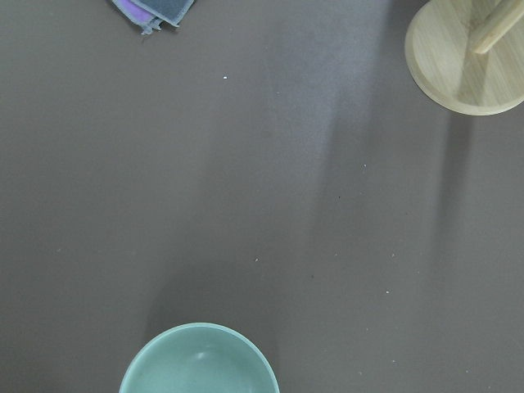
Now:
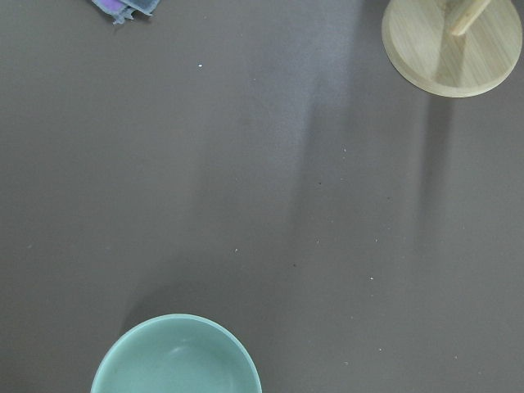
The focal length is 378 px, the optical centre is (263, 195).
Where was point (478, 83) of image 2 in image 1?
[499, 103]
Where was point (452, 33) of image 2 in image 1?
[475, 51]
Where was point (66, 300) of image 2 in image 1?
[93, 303]
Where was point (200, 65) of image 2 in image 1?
[225, 77]
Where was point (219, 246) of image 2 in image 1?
[240, 255]
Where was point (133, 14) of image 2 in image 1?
[160, 25]
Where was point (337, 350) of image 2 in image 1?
[352, 360]
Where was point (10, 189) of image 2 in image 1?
[40, 194]
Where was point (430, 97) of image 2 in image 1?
[451, 114]
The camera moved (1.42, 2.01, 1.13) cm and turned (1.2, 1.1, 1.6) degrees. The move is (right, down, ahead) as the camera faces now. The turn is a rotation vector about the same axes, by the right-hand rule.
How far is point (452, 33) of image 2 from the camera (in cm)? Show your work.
Match in image 1: (475, 51)
Lens distortion: small
With the camera's turn undone = (475, 51) rotated by (-1.2, -1.1, -1.6) degrees = (460, 56)
Parallax in y = 56 − 33 = 23 px
Pixels from centre = 56 − 195 = -139 px
Depth = (focal length × move down − pixels from centre × move ahead) ÷ parallax = (378 × 2.01 − (-139) × 1.13) ÷ 23 = (759.78 − (-157.07)) ÷ 23 = 916.85 ÷ 23 = 39.9 cm
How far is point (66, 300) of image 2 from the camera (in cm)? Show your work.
Match in image 1: (93, 303)
Lens distortion: small
With the camera's turn undone = (93, 303) rotated by (-1.2, -1.1, -1.6) degrees = (86, 318)
Parallax in x = 86 − 66 = 20 px
Pixels from centre = 86 − 263 = -177 px
Depth = (focal length × move right − pixels from centre × move ahead) ÷ parallax = (378 × 1.42 − (-177) × 1.13) ÷ 20 = (536.76 − (-200.01)) ÷ 20 = 736.77 ÷ 20 = 36.8 cm
